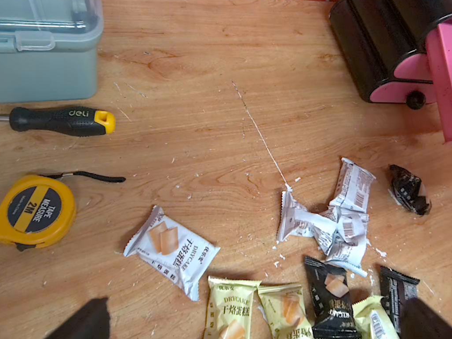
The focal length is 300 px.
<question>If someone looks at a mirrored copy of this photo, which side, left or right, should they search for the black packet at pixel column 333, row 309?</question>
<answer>Left.</answer>
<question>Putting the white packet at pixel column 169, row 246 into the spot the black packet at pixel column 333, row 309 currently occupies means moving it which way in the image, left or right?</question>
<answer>Right.</answer>
